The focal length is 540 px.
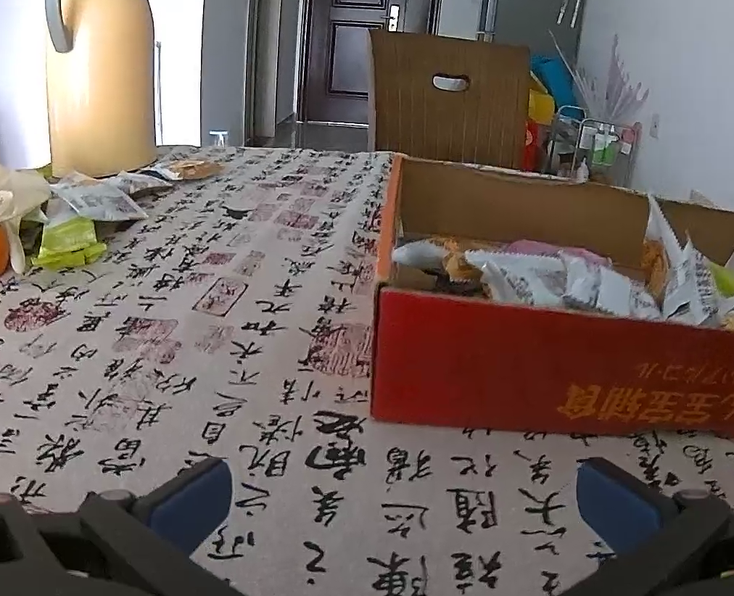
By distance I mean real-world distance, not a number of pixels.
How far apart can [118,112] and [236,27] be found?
280.9 cm

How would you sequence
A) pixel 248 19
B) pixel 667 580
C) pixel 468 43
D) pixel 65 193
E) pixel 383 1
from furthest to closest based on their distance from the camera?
pixel 383 1 → pixel 248 19 → pixel 468 43 → pixel 65 193 → pixel 667 580

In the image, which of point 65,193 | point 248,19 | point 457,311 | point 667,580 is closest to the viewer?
point 667,580

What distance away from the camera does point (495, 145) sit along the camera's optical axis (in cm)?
121.8

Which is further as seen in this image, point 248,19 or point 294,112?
point 294,112

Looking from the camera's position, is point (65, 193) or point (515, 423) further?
point (65, 193)

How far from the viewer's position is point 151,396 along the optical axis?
0.827 ft

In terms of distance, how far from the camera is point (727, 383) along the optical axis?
21.9cm

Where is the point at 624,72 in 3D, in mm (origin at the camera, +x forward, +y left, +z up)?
(2066, -1117, 1023)

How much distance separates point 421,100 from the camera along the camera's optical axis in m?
1.155

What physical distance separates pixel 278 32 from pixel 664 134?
3.024 meters

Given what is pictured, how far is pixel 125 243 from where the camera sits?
0.414 meters

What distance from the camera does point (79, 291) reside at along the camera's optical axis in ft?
1.110

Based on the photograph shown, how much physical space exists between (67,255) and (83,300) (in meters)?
0.053

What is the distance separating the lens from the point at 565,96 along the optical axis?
243.9cm

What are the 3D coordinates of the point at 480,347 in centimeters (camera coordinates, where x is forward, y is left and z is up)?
(22.0, -4.7, -2.0)

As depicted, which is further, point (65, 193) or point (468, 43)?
point (468, 43)

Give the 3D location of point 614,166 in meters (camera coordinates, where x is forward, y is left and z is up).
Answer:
(1.975, -0.983, 0.542)

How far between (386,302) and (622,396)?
11.9 centimetres

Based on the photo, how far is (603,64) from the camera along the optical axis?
2320 mm

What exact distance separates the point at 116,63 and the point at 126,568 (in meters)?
0.607

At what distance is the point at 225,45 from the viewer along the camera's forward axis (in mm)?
2797

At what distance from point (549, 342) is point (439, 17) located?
4.728 meters
